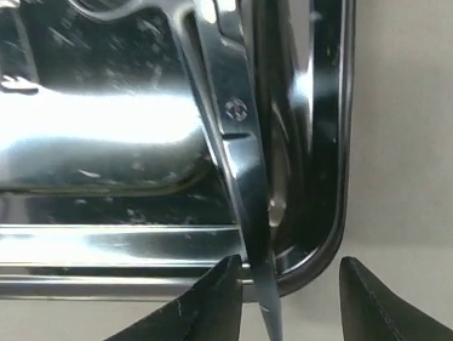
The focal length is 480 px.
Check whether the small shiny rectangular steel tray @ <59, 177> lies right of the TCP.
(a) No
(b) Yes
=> a
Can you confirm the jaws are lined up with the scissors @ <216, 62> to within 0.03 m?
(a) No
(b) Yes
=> a
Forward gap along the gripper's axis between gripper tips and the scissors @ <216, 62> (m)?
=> 0.018 m
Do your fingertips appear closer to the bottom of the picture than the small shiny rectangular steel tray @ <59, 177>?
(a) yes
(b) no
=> a
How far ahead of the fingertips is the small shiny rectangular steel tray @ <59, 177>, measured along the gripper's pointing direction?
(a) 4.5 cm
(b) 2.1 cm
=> b
